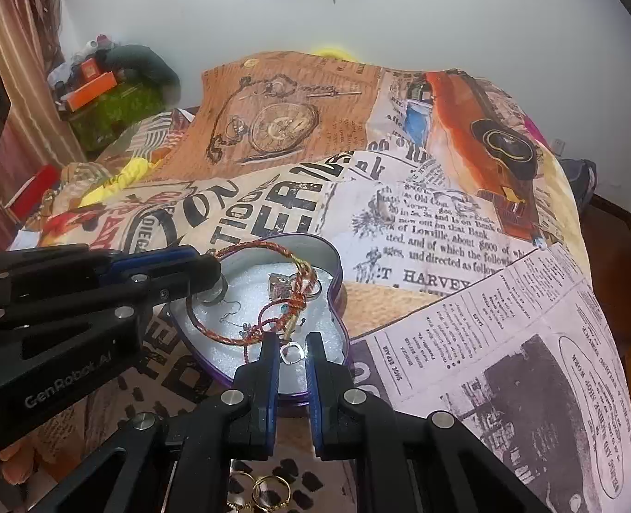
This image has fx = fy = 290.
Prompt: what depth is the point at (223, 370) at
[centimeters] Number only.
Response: 11.3

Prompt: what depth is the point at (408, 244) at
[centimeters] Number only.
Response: 19.3

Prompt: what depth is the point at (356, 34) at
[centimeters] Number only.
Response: 96.0

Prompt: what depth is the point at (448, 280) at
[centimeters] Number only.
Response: 17.3

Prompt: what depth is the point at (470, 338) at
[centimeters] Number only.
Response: 14.5

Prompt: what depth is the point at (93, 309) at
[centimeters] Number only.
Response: 7.3

